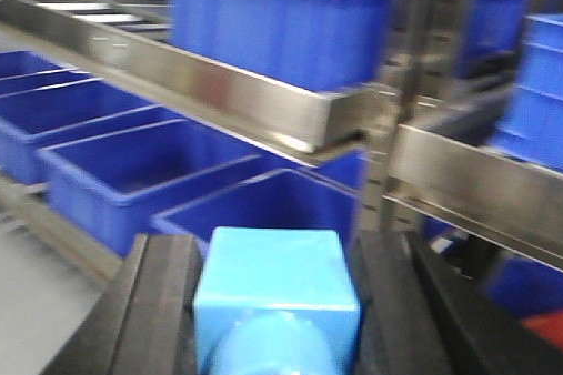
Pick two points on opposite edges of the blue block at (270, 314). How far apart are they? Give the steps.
True span ≈ 2.9 cm
Opposite edges: (194, 308), (359, 321)
Span in the image = √((359 − 194)² + (321 − 308)²) = 166 px
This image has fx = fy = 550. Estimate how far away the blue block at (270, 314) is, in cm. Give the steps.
Depth = focal length × true span ÷ span in the image = 550 × 2.9 ÷ 166 = 9.6 cm
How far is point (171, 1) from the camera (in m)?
0.941
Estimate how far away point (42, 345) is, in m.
1.559
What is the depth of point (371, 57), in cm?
86.2
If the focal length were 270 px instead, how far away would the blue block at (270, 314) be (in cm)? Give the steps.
Depth = focal length × true span ÷ span in the image = 270 × 2.9 ÷ 166 = 4.7 cm
